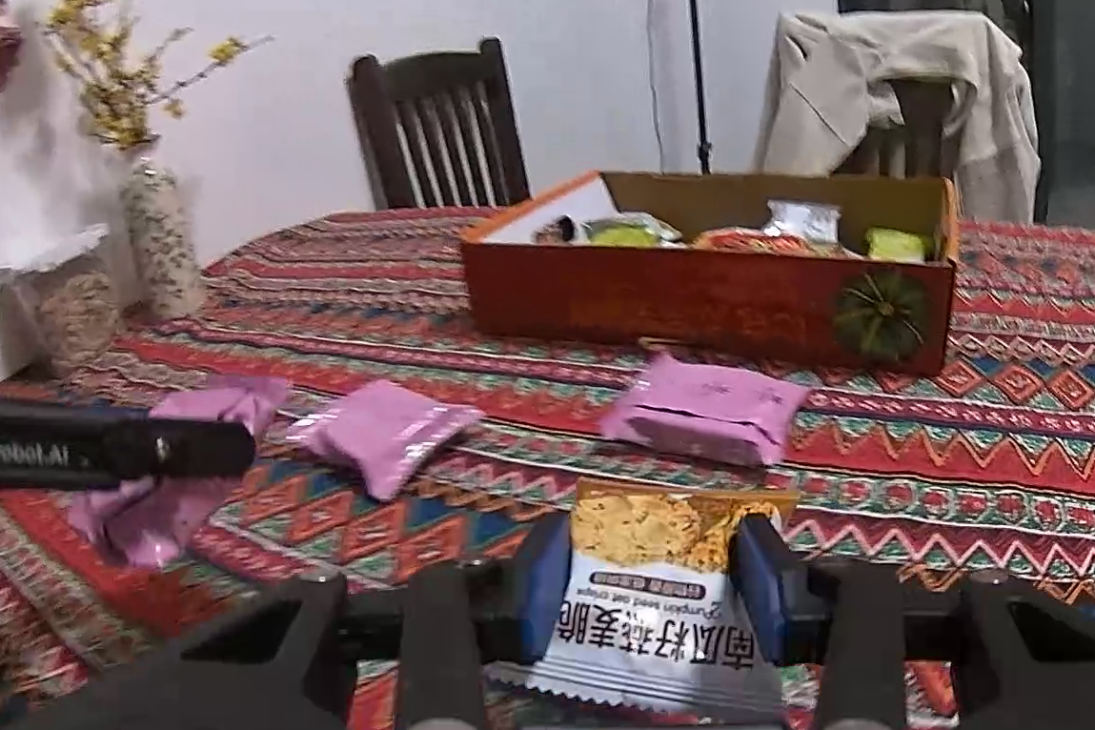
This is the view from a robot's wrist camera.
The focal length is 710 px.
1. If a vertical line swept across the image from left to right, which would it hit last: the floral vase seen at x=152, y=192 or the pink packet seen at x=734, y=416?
the pink packet
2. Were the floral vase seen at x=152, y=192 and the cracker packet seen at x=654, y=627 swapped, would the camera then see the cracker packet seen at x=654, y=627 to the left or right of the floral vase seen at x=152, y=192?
left
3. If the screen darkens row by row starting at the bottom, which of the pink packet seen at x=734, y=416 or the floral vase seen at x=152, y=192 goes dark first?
the pink packet
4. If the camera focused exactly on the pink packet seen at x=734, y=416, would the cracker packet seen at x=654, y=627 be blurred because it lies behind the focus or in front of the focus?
in front of the focus
